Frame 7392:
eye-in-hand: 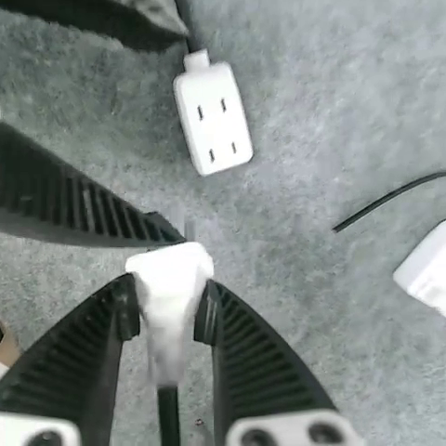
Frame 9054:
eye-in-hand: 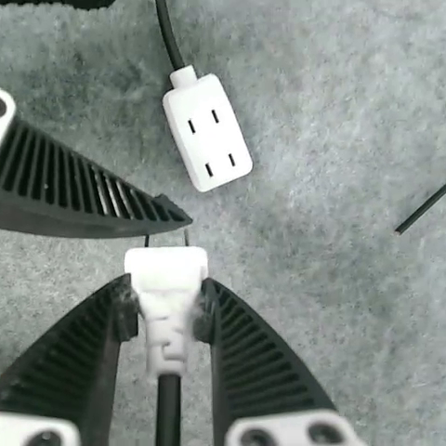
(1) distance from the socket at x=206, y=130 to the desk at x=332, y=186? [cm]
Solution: 7.9 cm
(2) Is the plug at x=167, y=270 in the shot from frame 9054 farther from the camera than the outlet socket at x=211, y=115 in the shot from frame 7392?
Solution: No
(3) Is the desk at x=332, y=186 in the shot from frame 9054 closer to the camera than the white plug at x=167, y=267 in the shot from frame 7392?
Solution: No
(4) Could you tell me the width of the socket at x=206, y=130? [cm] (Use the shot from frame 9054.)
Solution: 3.0 cm
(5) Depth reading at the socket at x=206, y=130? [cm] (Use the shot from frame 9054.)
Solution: 19.6 cm
